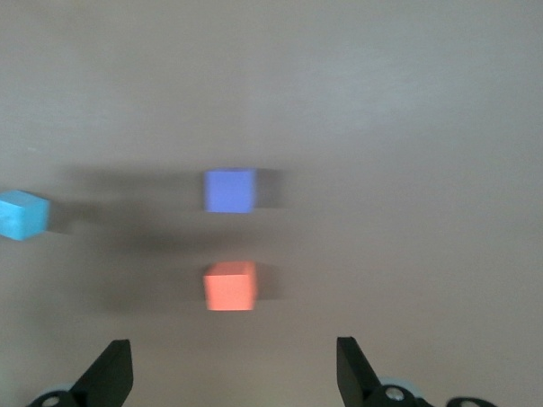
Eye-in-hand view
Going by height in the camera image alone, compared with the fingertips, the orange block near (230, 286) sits higher.
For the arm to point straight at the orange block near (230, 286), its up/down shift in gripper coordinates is 0.090 m down.
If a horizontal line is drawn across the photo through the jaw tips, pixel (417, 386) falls below it.
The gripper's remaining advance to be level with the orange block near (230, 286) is 0.365 m.
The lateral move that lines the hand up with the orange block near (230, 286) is 0.027 m to the left.
